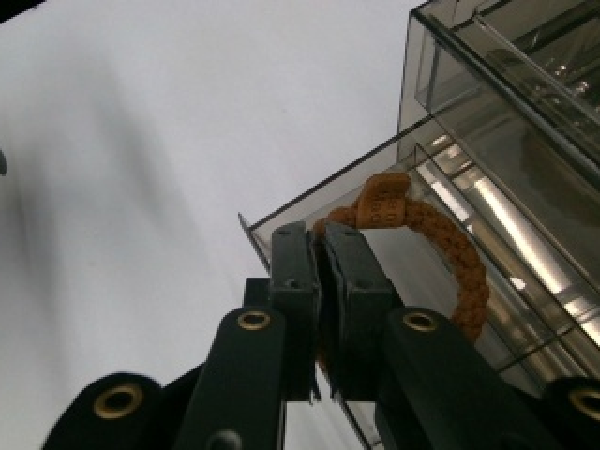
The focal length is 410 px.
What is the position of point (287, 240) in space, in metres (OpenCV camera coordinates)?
(-0.003, 0.004, 0.094)

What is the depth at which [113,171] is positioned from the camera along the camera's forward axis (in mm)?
232

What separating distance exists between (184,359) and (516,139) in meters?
0.16

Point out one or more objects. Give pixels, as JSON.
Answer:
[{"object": "orange braided bracelet", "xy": [447, 248]}]

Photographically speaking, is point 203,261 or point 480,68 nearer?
point 480,68

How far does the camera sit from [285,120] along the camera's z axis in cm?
22.7

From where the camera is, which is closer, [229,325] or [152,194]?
[229,325]

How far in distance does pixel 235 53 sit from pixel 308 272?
213 millimetres

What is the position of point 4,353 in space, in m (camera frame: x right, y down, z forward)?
(-0.153, 0.067, 0.198)

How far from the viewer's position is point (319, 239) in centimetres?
9.7

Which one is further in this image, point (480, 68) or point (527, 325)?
point (527, 325)

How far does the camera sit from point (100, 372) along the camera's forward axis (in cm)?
18.7

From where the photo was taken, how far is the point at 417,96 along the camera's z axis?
0.13 metres

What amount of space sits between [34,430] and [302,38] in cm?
25.4

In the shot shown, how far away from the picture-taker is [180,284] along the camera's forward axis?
0.20 m

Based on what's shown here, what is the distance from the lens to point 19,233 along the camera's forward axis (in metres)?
0.23

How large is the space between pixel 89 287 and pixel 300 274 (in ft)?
0.56

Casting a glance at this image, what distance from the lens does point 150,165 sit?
229mm
